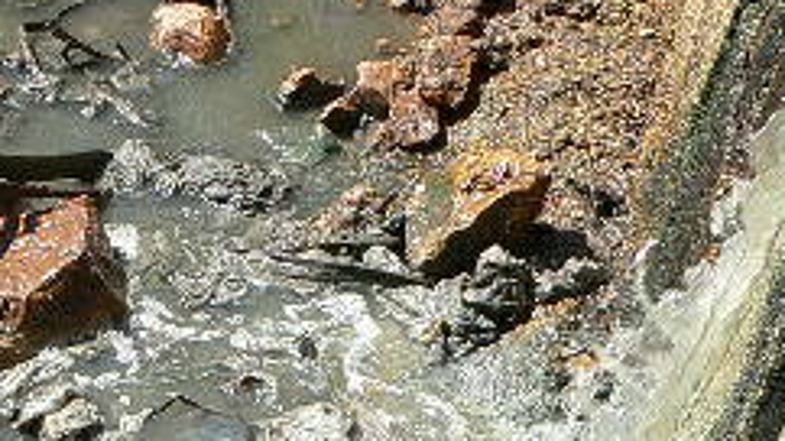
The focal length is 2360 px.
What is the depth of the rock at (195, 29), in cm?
590.6
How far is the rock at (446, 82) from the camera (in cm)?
559.4
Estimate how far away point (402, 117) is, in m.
5.535
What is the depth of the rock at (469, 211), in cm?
509.4
